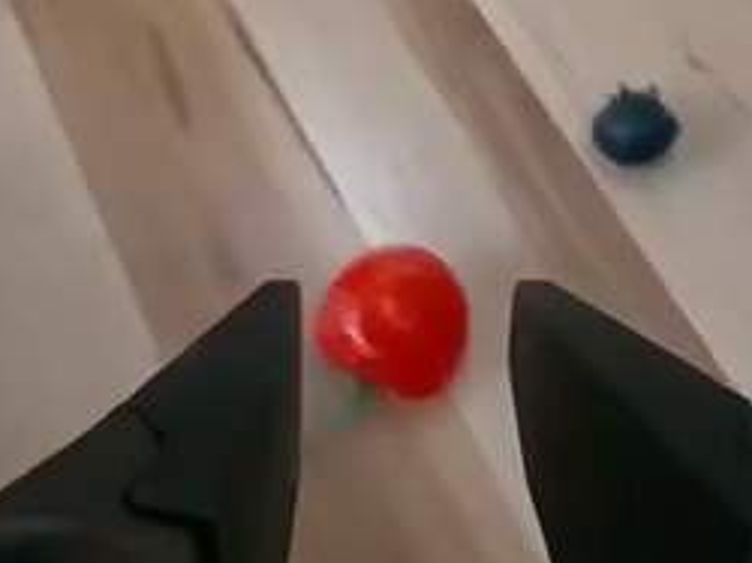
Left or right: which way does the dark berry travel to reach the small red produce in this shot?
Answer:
left
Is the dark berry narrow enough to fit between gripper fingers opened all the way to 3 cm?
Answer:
Yes
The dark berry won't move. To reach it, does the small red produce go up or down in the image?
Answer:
up
